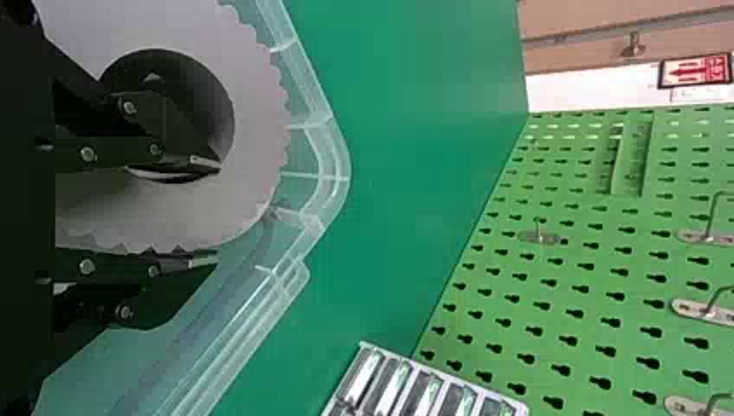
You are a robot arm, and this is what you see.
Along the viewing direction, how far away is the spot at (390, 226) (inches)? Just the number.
21.7
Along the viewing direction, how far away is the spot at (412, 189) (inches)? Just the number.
23.3
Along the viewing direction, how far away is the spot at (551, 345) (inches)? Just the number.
22.5
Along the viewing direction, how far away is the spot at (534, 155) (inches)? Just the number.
35.9
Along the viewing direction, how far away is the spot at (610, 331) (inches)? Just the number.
21.8
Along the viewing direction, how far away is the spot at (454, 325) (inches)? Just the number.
25.8
